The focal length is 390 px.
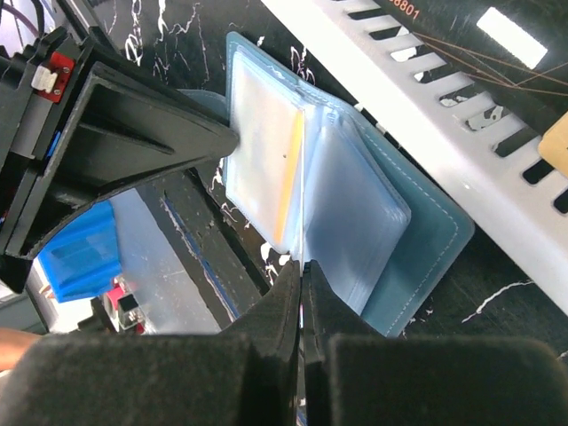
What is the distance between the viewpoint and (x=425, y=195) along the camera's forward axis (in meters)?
0.133

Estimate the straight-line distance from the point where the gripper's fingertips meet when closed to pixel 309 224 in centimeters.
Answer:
4.4

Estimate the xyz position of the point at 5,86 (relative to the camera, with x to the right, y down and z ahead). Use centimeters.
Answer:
(-10.5, -4.8, 15.1)

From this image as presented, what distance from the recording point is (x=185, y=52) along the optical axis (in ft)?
0.833

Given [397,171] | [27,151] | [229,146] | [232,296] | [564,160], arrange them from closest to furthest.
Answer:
[564,160], [397,171], [27,151], [229,146], [232,296]

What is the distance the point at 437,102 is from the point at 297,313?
65 mm

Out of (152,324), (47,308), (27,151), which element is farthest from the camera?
(47,308)

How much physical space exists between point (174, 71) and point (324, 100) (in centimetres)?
15.2

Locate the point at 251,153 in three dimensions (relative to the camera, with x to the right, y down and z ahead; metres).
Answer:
(-0.017, -0.032, 0.211)

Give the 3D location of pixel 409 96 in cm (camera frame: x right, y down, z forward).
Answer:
(3.2, -2.9, 9.5)

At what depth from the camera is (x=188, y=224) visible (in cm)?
37.6

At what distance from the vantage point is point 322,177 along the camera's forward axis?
17.2 centimetres

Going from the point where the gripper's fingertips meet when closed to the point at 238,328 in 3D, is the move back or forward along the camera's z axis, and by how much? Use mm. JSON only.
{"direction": "back", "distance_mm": 66}

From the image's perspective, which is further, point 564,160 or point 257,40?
point 257,40

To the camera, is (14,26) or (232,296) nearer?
(232,296)

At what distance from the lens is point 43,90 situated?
159mm

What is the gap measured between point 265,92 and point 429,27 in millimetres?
90

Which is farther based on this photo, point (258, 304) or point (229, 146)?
point (229, 146)

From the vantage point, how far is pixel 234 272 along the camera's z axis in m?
0.335

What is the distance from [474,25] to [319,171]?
0.088 meters

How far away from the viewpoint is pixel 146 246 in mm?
524

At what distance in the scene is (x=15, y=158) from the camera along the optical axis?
17.4 centimetres

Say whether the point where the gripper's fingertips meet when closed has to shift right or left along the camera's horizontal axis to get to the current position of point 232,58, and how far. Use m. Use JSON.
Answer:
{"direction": "left", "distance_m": 0.033}

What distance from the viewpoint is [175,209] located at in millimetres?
387

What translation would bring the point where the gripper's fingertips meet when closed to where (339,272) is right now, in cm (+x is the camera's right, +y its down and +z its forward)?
(2.0, 0.8, 3.4)

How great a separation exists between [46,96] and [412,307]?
173 millimetres

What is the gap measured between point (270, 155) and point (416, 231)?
87 mm
